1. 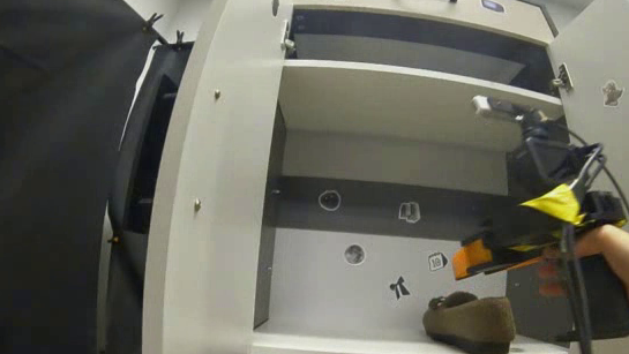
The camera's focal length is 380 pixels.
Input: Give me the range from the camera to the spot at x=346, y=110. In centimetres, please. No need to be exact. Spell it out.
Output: Seventy-two centimetres
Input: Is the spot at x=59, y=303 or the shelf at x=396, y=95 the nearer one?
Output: The shelf at x=396, y=95
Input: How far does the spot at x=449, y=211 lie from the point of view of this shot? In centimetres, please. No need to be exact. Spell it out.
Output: Seventy-four centimetres
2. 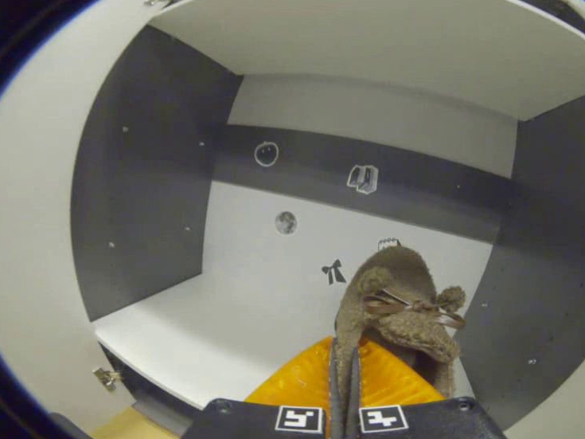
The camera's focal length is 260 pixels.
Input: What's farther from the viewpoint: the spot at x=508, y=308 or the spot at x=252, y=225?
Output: The spot at x=252, y=225
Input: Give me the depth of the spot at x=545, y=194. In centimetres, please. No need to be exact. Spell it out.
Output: Eighteen centimetres
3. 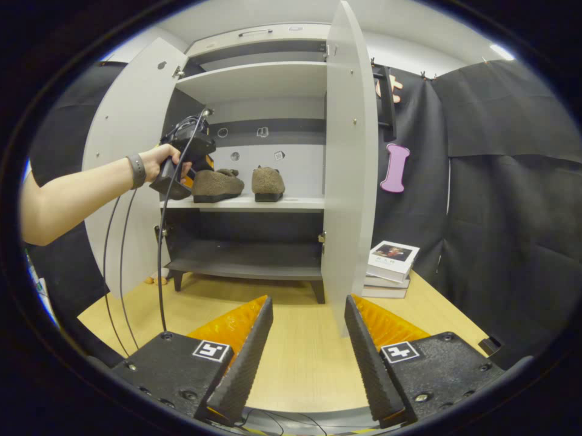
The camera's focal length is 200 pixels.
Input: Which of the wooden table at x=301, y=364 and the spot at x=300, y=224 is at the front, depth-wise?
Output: The wooden table at x=301, y=364
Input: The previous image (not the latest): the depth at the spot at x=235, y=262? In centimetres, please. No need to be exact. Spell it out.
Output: Forty-seven centimetres
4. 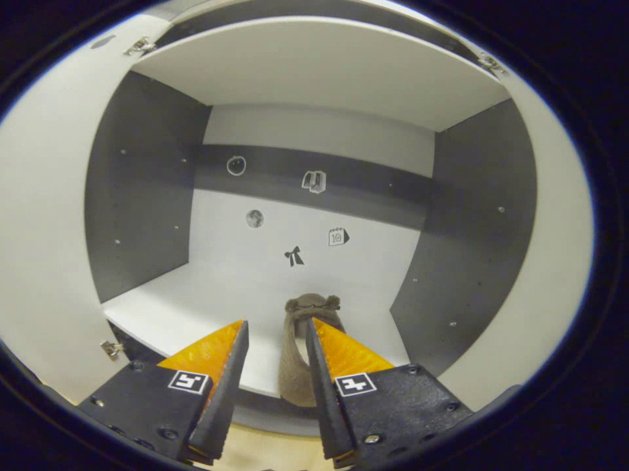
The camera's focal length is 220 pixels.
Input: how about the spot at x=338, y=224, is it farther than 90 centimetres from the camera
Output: No
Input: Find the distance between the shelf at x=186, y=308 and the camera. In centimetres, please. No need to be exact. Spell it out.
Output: Twenty-nine centimetres
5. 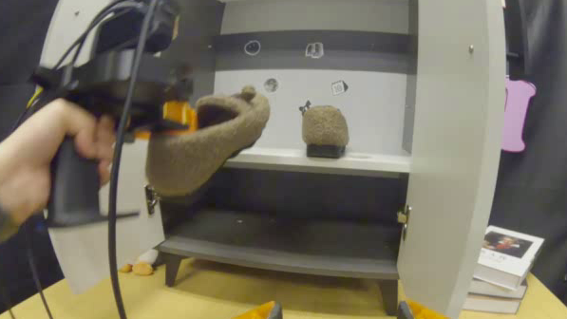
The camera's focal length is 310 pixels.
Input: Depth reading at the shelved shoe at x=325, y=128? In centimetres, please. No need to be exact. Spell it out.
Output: Forty-five centimetres
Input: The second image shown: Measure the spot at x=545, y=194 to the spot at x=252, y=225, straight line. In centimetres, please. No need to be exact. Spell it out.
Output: Forty-four centimetres
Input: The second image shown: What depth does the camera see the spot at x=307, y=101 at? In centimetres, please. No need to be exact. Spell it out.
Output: Thirty-eight centimetres
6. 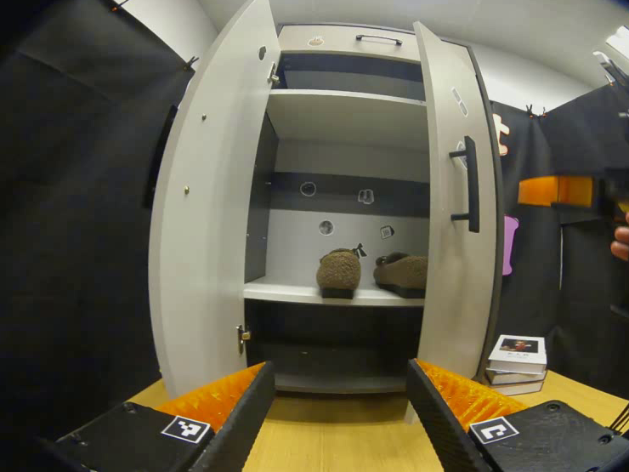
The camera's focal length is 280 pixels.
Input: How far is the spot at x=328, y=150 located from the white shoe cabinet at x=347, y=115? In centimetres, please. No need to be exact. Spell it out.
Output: Eighteen centimetres
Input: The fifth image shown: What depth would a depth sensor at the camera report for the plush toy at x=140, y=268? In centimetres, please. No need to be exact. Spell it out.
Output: Sixty-three centimetres
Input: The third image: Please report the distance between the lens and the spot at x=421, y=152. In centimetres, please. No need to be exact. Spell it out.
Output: Eighty-three centimetres
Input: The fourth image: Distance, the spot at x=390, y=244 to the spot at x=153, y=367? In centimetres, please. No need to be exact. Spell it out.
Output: Forty-two centimetres
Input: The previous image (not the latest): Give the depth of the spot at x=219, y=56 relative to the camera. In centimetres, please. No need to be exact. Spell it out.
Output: Seventy-nine centimetres
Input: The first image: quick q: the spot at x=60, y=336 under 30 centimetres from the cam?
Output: No
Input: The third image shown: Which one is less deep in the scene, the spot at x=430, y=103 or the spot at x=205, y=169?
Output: The spot at x=205, y=169
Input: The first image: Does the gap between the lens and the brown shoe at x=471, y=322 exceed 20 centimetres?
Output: Yes
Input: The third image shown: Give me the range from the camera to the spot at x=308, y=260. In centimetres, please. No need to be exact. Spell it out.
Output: Fifty-six centimetres
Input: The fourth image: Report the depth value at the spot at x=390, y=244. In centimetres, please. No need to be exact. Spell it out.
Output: Forty centimetres
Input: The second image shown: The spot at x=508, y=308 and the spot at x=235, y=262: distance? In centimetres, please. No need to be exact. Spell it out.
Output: Forty-five centimetres
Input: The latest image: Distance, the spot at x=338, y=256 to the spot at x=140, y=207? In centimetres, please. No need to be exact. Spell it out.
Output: Ninety-two centimetres
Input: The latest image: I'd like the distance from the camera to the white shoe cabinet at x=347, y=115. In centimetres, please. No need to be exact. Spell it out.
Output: Sixty centimetres
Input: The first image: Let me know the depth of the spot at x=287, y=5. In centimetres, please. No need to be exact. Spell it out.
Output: Fifty-seven centimetres
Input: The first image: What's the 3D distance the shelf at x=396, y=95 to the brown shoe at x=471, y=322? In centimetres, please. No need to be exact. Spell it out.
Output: Forty-four centimetres
